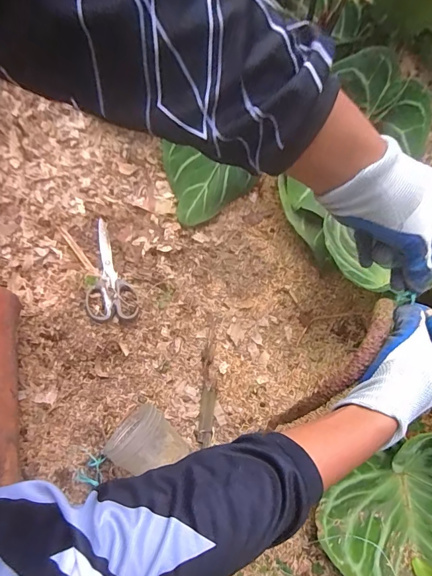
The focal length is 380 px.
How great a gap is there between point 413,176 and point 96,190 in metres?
0.50

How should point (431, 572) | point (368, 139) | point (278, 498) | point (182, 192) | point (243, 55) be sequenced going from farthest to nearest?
point (182, 192) → point (431, 572) → point (368, 139) → point (243, 55) → point (278, 498)

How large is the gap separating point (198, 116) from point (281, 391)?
1.192ft

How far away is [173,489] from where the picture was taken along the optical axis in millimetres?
230

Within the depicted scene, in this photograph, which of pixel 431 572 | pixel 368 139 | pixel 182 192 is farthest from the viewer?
pixel 182 192

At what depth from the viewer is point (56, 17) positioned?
256 millimetres

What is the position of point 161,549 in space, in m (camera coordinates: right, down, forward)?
(-0.033, 0.157, 0.189)

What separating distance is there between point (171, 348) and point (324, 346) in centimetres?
23.1

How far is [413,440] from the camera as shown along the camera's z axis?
397 mm

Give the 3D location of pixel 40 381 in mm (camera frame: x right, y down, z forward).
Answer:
(-254, 141, 516)

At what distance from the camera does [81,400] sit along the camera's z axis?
1.649 feet

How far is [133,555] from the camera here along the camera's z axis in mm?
187

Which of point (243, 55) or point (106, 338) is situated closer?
point (243, 55)

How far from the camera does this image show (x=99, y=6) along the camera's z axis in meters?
0.26

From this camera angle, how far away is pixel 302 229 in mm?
620

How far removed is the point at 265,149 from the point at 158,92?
0.09 metres

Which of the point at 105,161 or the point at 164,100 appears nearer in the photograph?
the point at 164,100

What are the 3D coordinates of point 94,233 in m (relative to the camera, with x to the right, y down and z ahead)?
(-0.200, -0.069, 0.660)

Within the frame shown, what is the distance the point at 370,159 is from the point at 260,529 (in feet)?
0.92

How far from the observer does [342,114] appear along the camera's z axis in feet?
1.05

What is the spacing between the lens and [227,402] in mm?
521

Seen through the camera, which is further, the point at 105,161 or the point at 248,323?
the point at 105,161

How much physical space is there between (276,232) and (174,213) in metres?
0.17
